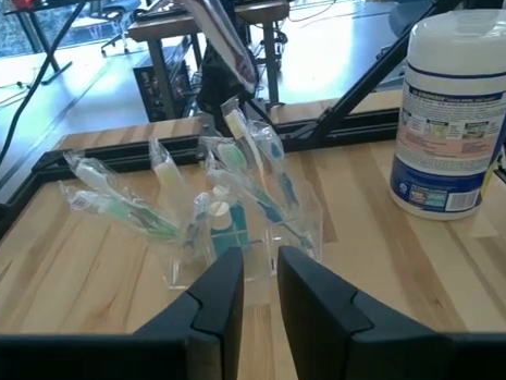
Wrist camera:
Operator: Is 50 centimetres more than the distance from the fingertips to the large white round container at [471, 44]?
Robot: Yes.
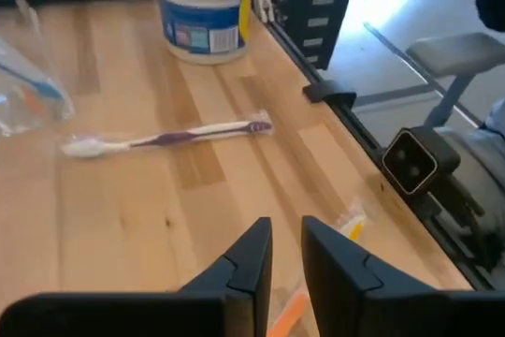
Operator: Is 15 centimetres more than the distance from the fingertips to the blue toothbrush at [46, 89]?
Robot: No.
